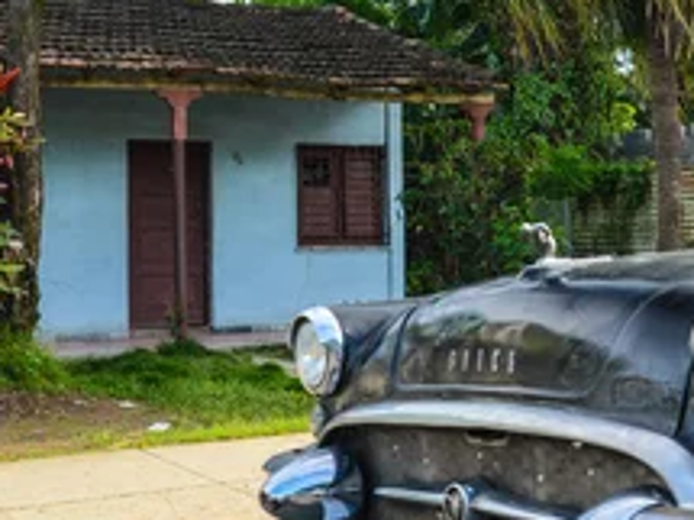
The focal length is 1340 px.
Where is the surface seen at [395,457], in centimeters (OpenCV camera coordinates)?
(13, 49, 346)

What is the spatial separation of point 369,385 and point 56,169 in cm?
1156

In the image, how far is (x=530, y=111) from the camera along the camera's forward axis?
1876 cm

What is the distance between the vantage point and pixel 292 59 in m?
15.0

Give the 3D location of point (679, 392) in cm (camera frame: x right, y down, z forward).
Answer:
(69, 28, 276)

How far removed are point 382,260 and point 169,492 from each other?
31.6ft

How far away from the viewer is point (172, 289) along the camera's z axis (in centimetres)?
1551

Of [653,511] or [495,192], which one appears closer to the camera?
[653,511]

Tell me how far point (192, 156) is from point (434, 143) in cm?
352

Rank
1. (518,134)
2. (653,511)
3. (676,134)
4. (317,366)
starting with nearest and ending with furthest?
(653,511) < (317,366) < (676,134) < (518,134)

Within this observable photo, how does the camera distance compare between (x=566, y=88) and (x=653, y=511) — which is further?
(x=566, y=88)

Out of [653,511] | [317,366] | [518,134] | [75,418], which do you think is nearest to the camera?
[653,511]

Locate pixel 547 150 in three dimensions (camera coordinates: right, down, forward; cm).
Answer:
(274, -150, 1827)

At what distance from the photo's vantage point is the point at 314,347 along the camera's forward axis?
3.85 m

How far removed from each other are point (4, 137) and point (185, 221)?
14.9 ft

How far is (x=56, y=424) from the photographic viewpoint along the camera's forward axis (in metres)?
9.57

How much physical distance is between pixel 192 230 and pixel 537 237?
11569mm

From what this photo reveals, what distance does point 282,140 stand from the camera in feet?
52.3

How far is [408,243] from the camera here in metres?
17.3

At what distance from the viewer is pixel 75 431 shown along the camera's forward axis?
369 inches

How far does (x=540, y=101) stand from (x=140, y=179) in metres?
6.20

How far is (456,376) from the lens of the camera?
3.32 m
